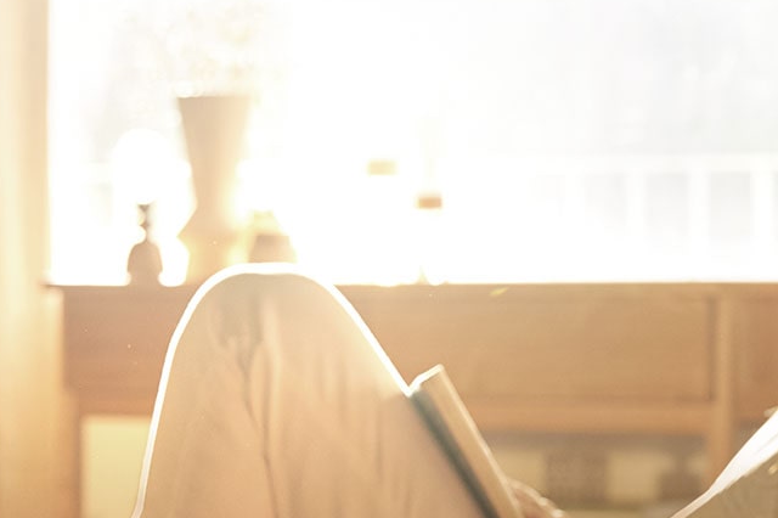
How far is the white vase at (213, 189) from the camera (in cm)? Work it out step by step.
Edges: (208, 94), (208, 278)
Actual size ≈ 34.0 cm
Size in the image = 278 - 94 = 184 px
Focal length ≈ 2030 px
Distance = focal length × actual size / size in the image = 2030 × 34.0 / 184 = 375.1 cm
